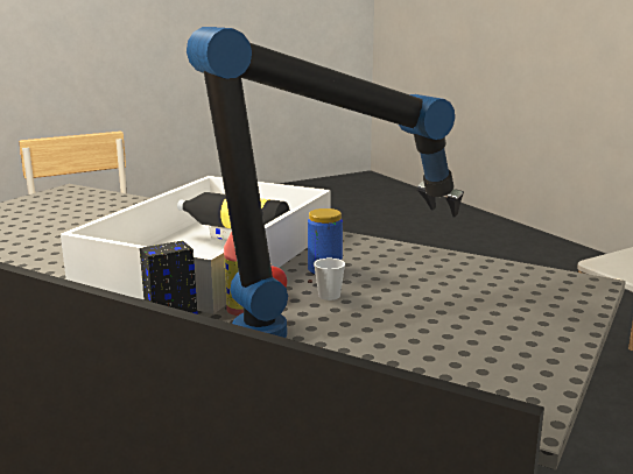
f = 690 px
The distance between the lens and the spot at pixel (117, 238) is 1.73 m.
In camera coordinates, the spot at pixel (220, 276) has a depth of 1.45 m.
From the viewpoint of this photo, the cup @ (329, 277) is 1.49 m away.
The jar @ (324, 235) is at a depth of 1.60 m.
